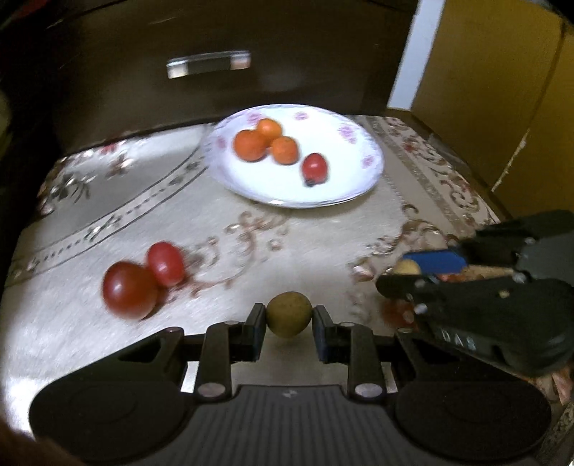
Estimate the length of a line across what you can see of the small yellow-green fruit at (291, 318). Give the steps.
True size ≈ 2.4 cm
Opposite edges: (276, 295), (300, 331)
Size in pixels = √((300 - 276)² + (331 - 295)²) = 43 px
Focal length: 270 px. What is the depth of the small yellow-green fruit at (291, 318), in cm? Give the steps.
Distance from the camera = focal length · true size / size in pixels = 270 · 2.4 / 43 = 15.1 cm
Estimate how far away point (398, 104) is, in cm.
80.0
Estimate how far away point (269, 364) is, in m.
0.16
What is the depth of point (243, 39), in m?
0.23
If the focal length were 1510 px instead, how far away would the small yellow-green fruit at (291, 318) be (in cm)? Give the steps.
Distance from the camera = focal length · true size / size in pixels = 1510 · 2.4 / 43 = 84.3 cm
